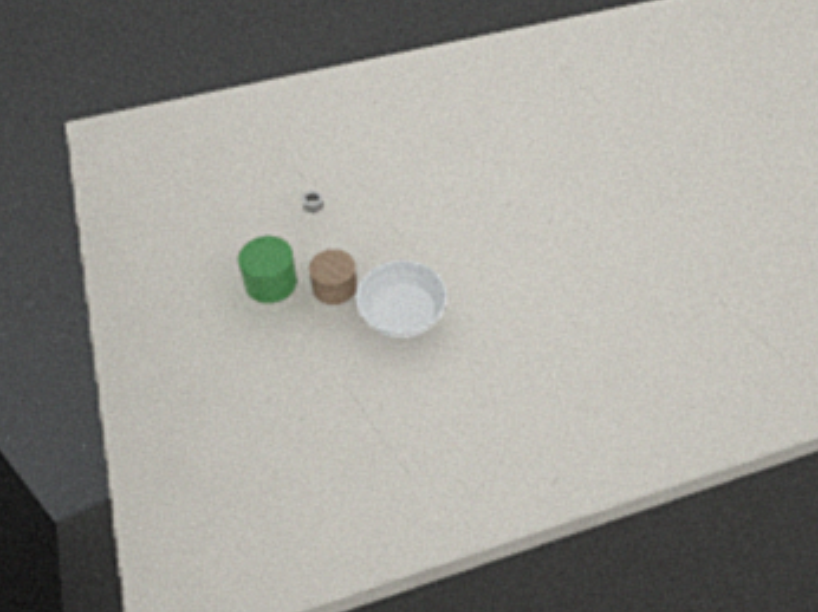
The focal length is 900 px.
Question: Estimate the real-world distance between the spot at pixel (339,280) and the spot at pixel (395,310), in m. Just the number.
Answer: 0.05

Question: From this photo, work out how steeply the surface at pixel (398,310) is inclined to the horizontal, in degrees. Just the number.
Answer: 0

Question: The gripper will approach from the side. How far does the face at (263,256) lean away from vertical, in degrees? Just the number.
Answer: 90

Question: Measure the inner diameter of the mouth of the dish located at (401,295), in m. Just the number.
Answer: 0.07

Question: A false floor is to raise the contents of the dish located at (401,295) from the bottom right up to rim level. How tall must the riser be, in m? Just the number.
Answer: 0.02

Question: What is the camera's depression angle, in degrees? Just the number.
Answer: 53

